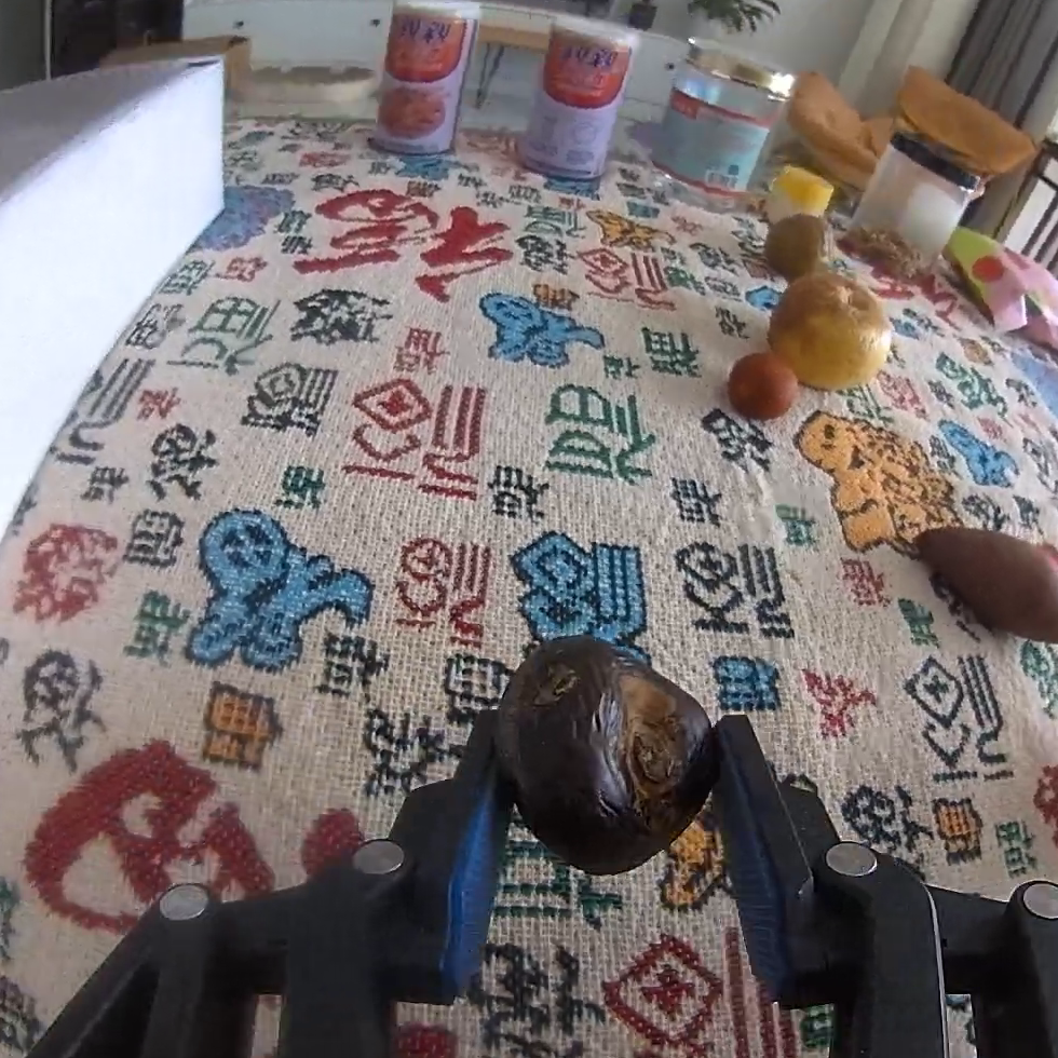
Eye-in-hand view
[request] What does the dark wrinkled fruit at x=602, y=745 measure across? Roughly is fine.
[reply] roughly 4 cm
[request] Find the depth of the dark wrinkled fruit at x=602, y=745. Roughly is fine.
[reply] About 10 cm.
